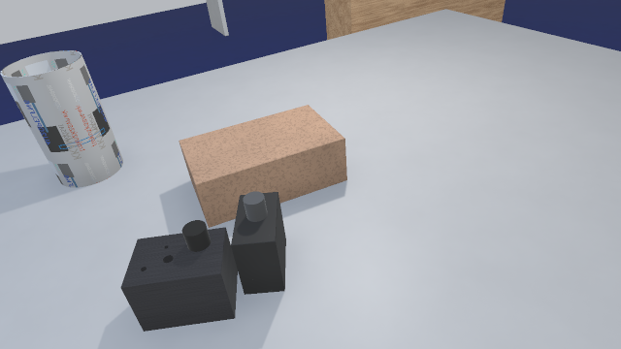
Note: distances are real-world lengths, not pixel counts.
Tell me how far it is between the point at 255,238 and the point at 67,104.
358 millimeters
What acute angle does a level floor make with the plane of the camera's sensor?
55°
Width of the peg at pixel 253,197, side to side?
21 millimeters
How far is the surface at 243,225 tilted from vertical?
90°
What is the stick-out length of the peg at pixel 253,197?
22 millimeters
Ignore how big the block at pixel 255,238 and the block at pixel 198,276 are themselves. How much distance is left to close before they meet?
8 millimeters
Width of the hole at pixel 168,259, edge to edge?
10 millimeters
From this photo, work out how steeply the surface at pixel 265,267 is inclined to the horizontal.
90°
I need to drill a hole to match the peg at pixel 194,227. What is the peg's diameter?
23 millimeters
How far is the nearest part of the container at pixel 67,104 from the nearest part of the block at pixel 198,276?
254 millimeters
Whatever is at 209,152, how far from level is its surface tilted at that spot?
0°
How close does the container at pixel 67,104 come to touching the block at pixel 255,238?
289 millimeters
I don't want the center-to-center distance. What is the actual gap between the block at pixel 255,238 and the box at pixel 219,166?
50 millimeters
